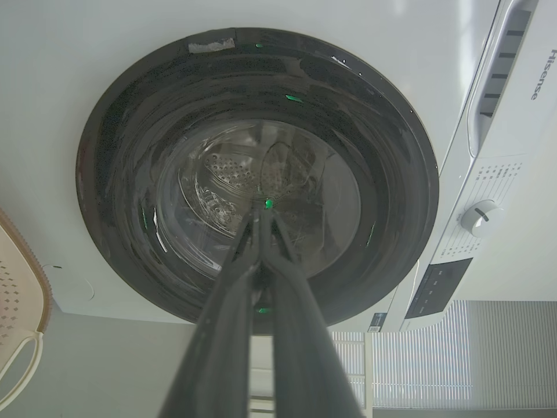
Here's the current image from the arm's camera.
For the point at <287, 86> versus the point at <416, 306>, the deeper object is the point at <416, 306>.
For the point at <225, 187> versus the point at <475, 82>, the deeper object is the point at <225, 187>.
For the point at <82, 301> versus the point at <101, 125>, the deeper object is the point at <82, 301>.
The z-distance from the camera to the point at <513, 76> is 321 millimeters.
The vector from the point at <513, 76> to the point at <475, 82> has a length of 45 millimeters.
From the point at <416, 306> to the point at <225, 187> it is 431 millimeters.
